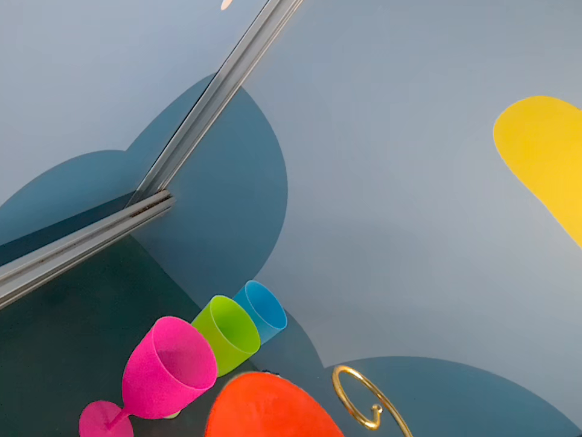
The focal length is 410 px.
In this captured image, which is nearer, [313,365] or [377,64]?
[377,64]

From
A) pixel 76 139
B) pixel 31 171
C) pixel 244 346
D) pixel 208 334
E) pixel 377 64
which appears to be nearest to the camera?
pixel 31 171

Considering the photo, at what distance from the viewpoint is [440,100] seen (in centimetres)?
67.7

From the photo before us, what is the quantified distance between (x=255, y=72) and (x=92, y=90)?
0.364m

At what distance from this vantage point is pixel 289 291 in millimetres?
787

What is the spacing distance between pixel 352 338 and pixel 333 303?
75mm

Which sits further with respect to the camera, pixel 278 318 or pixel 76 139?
pixel 278 318

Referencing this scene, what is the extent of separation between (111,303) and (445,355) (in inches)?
22.77

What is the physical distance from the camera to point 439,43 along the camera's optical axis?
2.158 ft

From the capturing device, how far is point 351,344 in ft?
2.618

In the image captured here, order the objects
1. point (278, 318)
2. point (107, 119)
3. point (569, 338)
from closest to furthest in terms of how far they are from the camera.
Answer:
point (107, 119) < point (278, 318) < point (569, 338)

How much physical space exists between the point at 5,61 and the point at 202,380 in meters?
0.315

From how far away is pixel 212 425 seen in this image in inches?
4.00

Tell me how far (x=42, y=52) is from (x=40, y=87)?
3.3 cm

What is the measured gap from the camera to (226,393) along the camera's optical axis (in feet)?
0.372

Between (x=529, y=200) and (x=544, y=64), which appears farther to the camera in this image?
(x=529, y=200)

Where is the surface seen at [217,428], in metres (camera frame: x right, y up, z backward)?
(-0.019, -0.052, -0.102)

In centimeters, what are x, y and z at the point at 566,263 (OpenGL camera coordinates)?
(38.8, -6.9, -71.8)

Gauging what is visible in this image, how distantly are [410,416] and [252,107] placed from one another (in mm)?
610

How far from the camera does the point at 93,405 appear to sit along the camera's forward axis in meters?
0.428

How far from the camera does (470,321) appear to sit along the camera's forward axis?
75.8 cm

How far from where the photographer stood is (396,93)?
2.230 ft

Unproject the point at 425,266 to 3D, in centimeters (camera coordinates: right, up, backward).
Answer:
(21.0, -7.9, -74.4)
